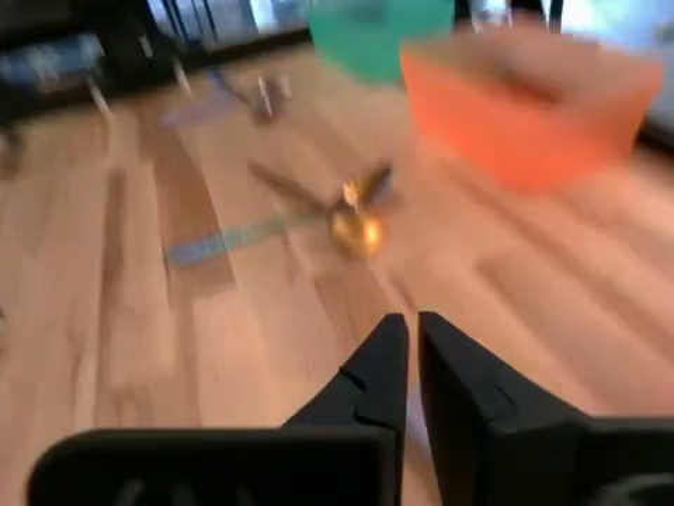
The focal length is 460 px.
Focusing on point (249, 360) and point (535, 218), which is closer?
point (249, 360)

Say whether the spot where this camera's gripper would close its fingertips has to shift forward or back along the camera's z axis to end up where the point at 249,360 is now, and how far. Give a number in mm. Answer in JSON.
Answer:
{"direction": "forward", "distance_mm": 145}

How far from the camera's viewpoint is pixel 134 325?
290 mm

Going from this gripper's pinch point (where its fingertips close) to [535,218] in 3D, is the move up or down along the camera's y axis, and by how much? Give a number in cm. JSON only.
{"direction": "up", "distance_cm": 4.2}

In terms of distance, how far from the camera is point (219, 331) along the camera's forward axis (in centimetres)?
27.3

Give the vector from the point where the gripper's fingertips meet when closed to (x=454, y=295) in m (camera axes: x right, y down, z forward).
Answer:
(0.051, 0.006, 0.155)

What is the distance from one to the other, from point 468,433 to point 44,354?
0.29 m

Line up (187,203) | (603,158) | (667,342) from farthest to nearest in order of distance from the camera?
(187,203), (603,158), (667,342)

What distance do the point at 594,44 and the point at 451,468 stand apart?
387 mm

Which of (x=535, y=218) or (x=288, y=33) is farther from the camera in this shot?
(x=288, y=33)

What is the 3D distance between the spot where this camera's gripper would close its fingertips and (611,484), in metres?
0.07

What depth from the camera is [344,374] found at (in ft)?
0.24

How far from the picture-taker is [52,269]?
0.35 meters

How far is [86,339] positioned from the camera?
28.8 centimetres

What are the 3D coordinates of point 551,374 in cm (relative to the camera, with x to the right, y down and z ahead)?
(10.4, 5.9, 21.3)

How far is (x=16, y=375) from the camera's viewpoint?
274mm

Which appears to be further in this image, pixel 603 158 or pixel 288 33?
pixel 288 33

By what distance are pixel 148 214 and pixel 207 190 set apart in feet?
0.17

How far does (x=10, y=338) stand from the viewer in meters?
0.30

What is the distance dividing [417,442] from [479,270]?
0.12 m

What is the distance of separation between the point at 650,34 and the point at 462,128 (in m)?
3.22

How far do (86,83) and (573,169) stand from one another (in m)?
0.60

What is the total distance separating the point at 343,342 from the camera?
0.25 metres

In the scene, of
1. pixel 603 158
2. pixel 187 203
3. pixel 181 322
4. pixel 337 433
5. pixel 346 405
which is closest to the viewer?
pixel 337 433

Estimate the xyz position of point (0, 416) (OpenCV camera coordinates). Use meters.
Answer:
(-0.178, 0.087, 0.253)

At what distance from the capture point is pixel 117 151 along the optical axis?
496 mm

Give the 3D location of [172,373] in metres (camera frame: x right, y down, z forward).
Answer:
(-0.090, 0.066, 0.256)
